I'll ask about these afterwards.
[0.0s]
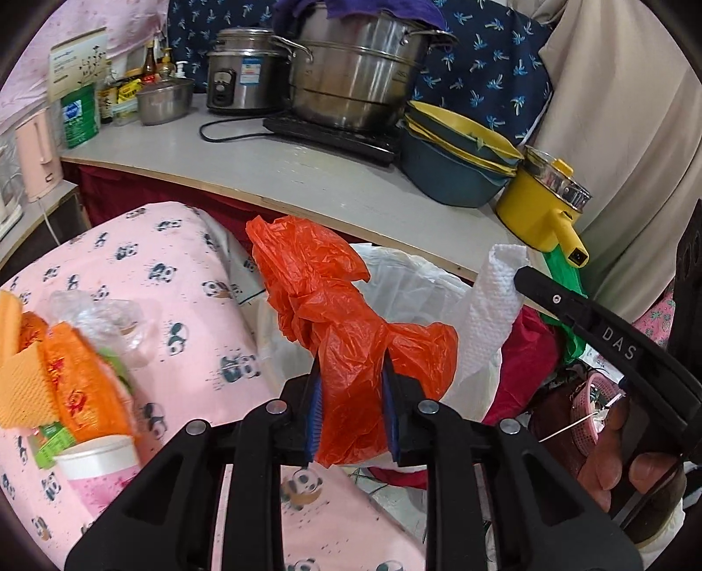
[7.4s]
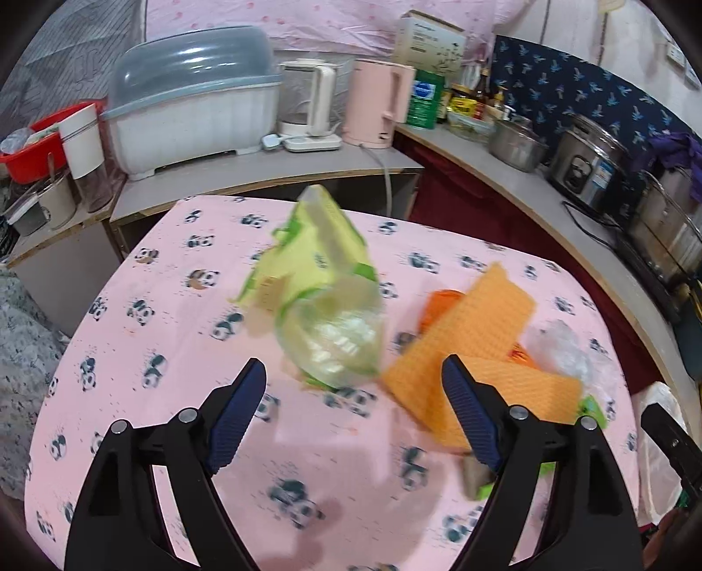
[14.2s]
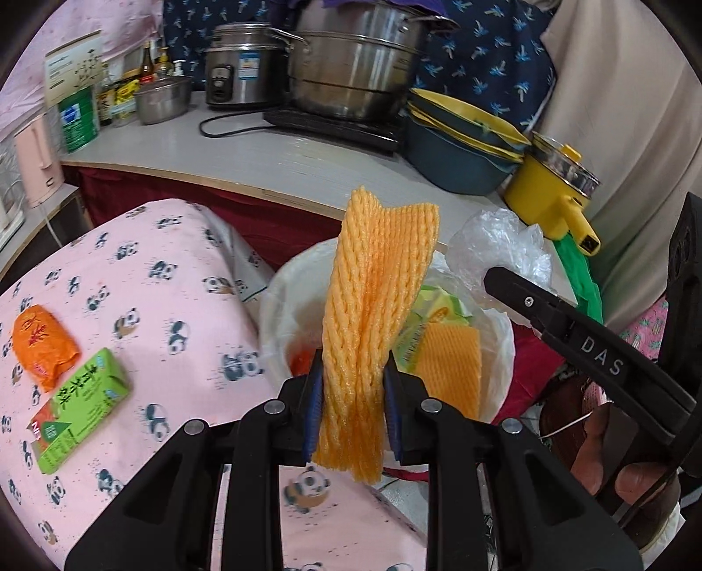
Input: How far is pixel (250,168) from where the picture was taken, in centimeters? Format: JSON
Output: {"result_cm": 35.6}
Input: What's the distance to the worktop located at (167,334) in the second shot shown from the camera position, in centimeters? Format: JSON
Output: {"result_cm": 19.9}
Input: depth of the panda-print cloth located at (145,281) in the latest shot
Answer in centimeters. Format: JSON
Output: {"result_cm": 23.2}
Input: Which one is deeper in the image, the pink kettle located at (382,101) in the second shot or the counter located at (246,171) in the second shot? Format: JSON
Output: {"result": "pink kettle"}
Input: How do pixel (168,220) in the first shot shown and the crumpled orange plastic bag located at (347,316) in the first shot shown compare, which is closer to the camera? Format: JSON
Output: {"result": "crumpled orange plastic bag located at (347,316) in the first shot shown"}
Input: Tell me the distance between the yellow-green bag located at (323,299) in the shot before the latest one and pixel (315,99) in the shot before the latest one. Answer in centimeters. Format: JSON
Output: {"result_cm": 52.1}
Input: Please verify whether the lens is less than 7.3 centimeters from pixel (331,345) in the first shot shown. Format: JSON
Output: {"result": false}
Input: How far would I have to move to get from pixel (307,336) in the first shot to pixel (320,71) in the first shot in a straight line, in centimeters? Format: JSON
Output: {"result_cm": 48.3}
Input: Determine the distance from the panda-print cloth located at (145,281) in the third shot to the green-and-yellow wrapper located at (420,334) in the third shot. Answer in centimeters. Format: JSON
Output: {"result_cm": 30.8}
